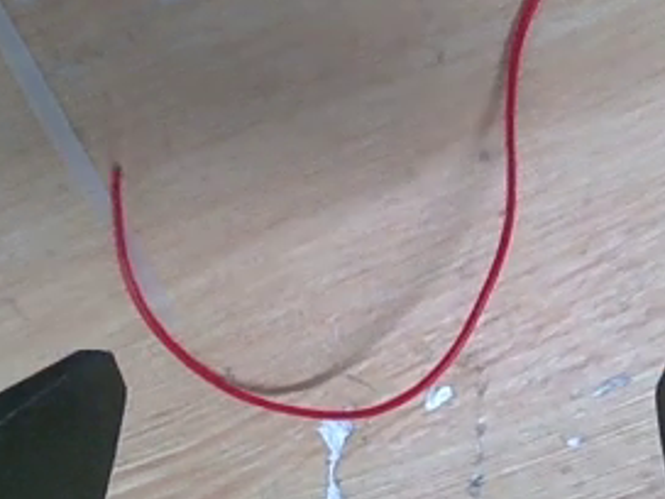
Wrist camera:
The spot at pixel [55, 206] is at a depth of eight inches.
The distance between the lens and the spot at pixel [123, 458] is nine inches.
The spot at pixel [279, 245] lies at a distance from the spot at pixel [551, 429] of about three inches.
In the real scene, the spot at pixel [624, 221] and the spot at pixel [123, 458] are separated by five inches, point to point.
From the look of it, the spot at pixel [209, 165] is eight inches from the camera.
The range from the camera to the spot at pixel [279, 245] is eight inches.
